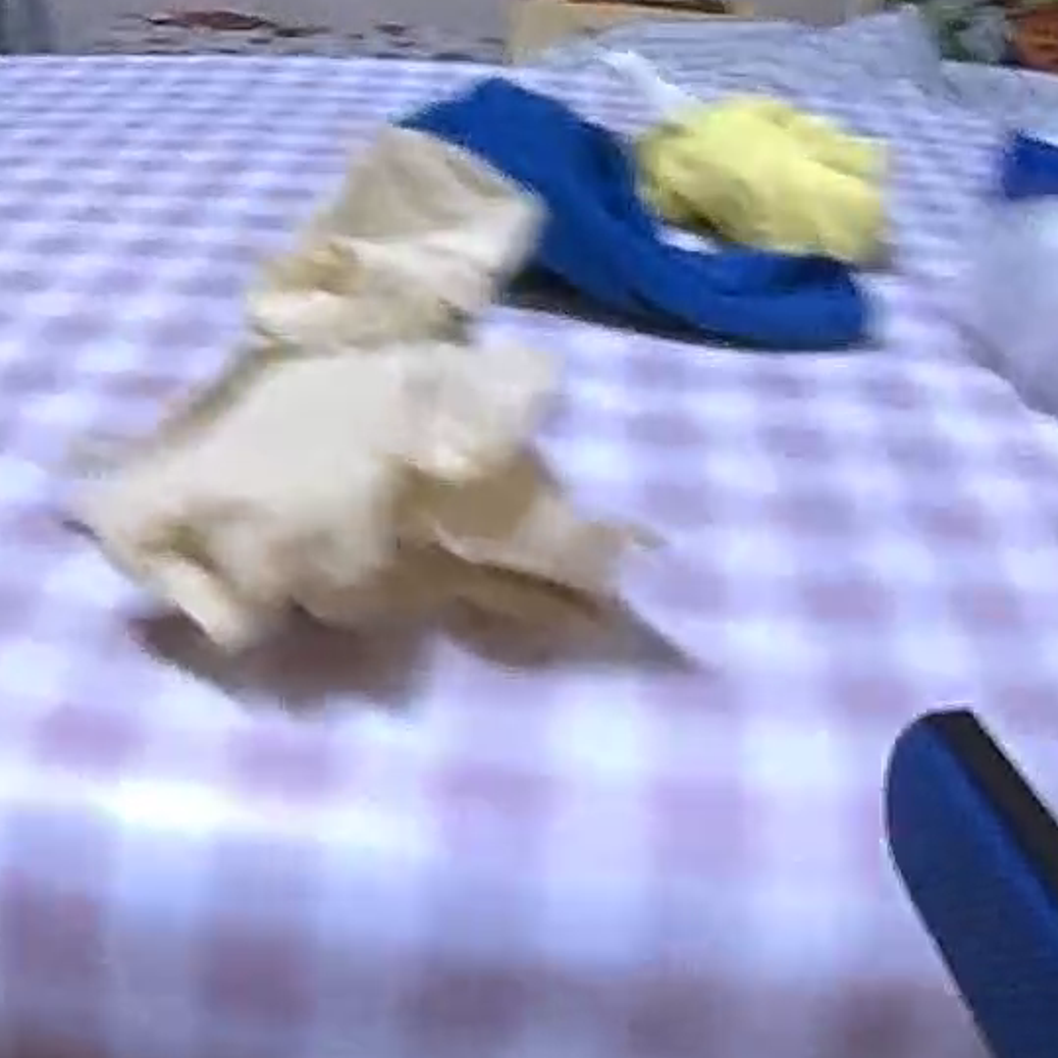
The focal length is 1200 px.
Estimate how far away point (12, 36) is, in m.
2.270
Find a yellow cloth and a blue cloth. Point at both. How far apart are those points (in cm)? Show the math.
Yellow cloth: pixel (750, 169), depth ≈ 34.5 cm
Blue cloth: pixel (772, 301), depth ≈ 30.4 cm
Offset in the image plane ≈ 4.3 cm
Depth offset = 34.5 − 30.4 = 4.1 cm
Straight-line distance = √(offset in the image plane² + depth offset²) = √(4.3² + 4.1²) = 5.9 cm
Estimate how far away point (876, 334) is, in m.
0.314
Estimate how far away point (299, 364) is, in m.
0.192
